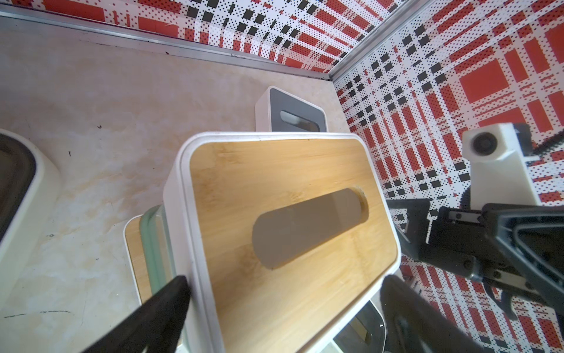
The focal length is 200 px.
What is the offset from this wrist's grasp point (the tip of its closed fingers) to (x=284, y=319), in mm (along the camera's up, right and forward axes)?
(-19, 0, 6)

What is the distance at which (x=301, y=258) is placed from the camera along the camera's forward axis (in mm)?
118

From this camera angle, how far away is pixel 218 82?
1.376 feet

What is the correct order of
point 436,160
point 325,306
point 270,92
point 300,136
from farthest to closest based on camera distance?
point 436,160
point 270,92
point 300,136
point 325,306

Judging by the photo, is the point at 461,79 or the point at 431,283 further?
the point at 431,283

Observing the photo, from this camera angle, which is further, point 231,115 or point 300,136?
point 231,115

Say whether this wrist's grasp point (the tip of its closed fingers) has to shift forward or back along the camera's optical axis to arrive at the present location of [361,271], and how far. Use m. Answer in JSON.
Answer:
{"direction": "forward", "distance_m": 0.050}

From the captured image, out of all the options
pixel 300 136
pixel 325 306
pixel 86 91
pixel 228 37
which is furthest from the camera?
pixel 228 37

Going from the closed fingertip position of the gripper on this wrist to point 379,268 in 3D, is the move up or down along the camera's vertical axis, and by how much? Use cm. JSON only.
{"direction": "down", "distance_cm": 1.9}

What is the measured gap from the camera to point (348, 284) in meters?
0.134

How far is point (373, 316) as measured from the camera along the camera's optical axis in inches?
16.01

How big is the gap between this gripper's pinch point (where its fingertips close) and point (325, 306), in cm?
4.1

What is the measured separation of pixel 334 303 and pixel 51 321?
30.4 cm

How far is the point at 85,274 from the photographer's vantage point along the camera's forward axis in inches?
9.27

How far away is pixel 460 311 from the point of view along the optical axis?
1.989 ft

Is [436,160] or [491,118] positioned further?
[436,160]

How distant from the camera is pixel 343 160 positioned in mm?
172

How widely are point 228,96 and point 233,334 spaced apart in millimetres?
415

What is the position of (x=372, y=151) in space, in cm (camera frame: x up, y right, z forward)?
(7.8, 31.2, 71.0)

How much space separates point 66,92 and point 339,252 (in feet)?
1.286

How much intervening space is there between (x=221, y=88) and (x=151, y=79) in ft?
0.408

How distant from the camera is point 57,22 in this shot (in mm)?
293

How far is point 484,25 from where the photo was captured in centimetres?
46.1

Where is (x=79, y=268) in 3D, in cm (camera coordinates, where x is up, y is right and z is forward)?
(-10.4, -24.3, 23.4)

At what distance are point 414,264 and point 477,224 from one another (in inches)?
23.50

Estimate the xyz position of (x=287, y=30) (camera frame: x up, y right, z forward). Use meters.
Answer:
(0.344, 0.007, 0.505)

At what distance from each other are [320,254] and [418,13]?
0.709 m
